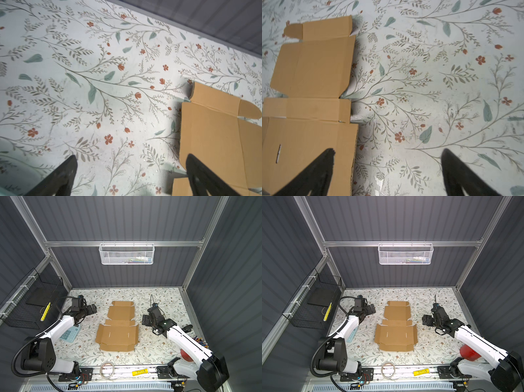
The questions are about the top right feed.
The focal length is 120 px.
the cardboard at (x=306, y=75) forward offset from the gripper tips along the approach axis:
0.23 m.
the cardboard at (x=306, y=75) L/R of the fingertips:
Left.
